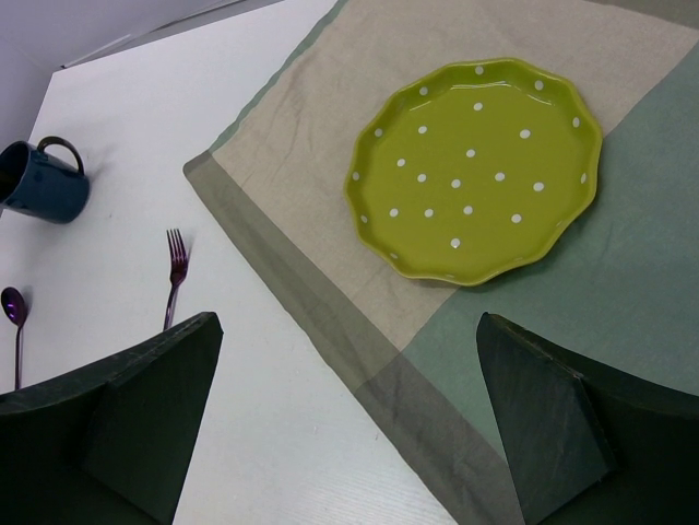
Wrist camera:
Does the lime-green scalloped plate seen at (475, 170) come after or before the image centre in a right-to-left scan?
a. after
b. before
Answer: b. before
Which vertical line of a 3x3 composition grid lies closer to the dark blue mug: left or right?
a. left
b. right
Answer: a. left
